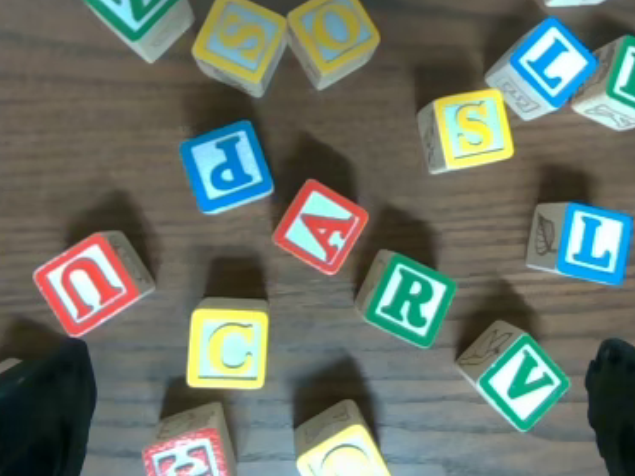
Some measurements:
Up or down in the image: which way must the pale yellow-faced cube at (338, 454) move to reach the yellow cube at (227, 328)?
Up.

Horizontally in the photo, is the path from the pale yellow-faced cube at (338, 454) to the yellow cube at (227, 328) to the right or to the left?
Left.

